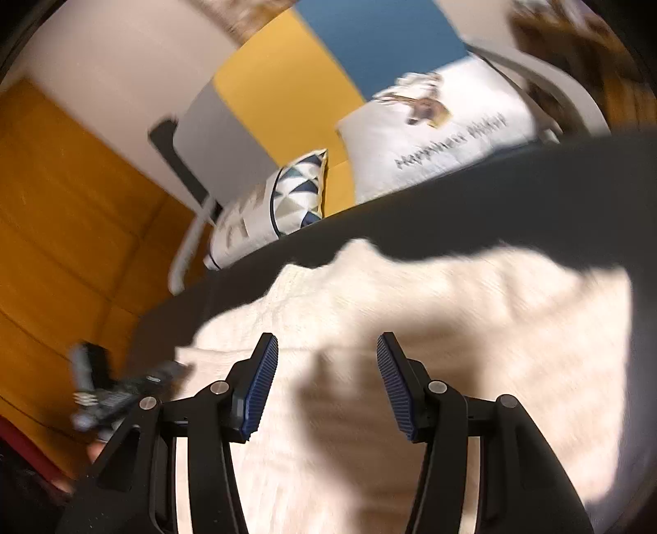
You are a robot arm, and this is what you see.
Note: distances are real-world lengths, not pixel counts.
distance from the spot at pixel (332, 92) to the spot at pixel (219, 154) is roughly 49 cm
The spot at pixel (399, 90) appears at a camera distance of 49 cm.
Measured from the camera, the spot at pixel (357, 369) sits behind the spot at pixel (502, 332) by 5 cm.
